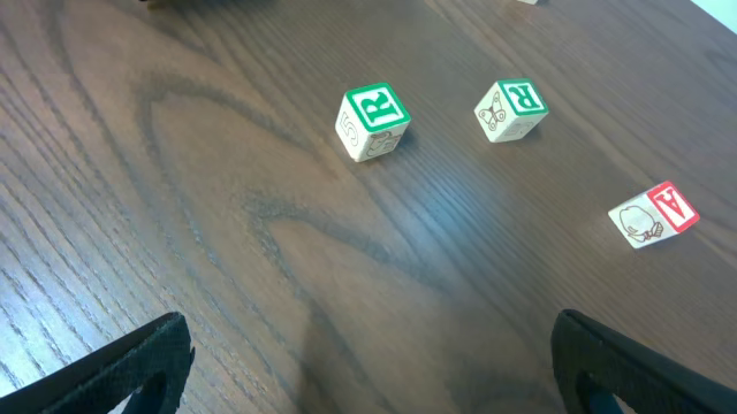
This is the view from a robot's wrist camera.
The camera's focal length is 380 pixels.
- Looking down the gripper's axis, how far ahead of the tips is the white cube at x=653, y=217? Answer in inches.
- 5.4 in
- Right or left: which way to slide the gripper toward the white cube at x=653, y=217?
- right
